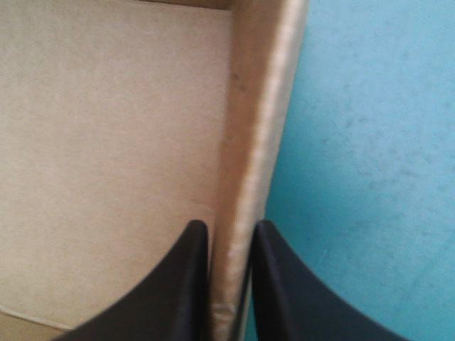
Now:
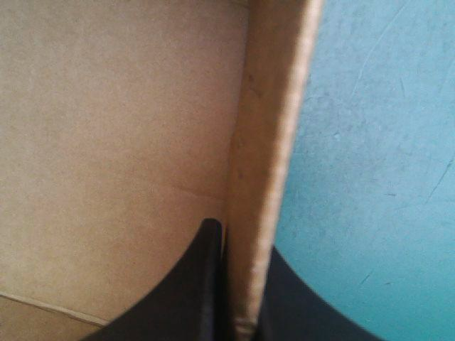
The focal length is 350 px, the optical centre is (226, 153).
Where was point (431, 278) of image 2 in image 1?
out of view
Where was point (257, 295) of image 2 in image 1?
on the gripper
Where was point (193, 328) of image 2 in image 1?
on the gripper
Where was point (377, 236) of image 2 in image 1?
out of view
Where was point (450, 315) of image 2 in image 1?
out of view
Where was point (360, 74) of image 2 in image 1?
hidden
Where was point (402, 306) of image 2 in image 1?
out of view
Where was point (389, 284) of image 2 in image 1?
out of view
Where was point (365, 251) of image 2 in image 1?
out of view
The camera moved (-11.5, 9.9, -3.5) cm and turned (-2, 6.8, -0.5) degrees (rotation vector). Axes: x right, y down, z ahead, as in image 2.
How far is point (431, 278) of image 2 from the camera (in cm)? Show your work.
Same point in image 1: out of view, so can't triangulate
Depth by eye ≈ 22.2 cm
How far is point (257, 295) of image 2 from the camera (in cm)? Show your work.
Same point in image 1: it moves with the camera, so can't triangulate
Depth by eye ≈ 7.5 cm
